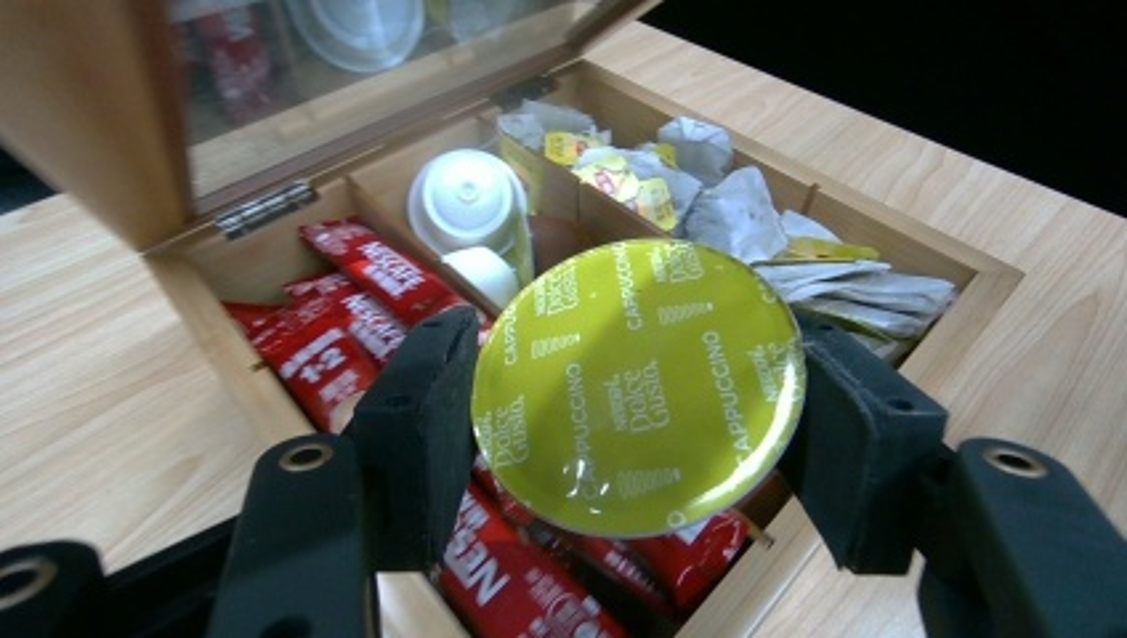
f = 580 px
(1) I'm curious how wide the yellow-green coffee capsule is. Answer in millimetres. A rough figure will do. Return JSON.
Solution: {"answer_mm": 45}
(2) distance from camera to the tea bags, in millimetres? A rough figure will do. Return JSON.
Solution: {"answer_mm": 237}
(3) Which is the closer of the two, the yellow-green coffee capsule or the red sachets? Return JSON.
Solution: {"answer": "yellow-green coffee capsule"}
(4) Report the depth value at the white pods. Answer in millimetres. A rough figure will do. Return JSON.
Solution: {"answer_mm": 235}
